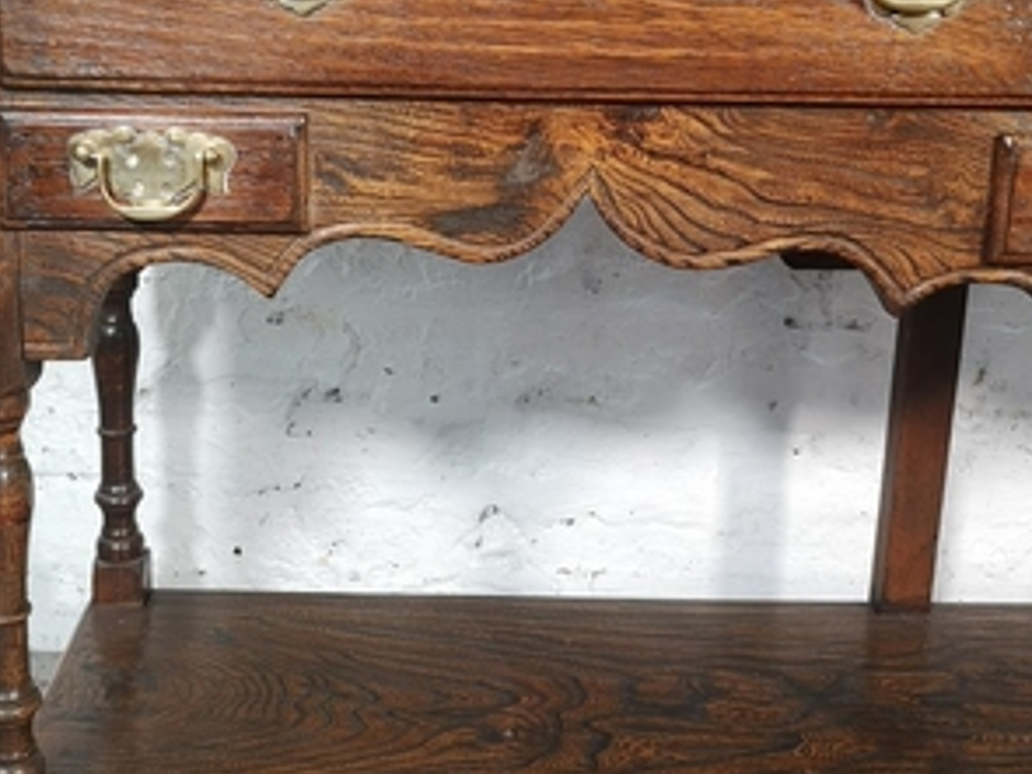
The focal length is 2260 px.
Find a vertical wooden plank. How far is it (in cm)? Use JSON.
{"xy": [918, 450], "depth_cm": 177.6}
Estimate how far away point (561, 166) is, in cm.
126.9
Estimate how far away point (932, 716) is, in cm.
155.7
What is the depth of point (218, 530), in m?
1.842
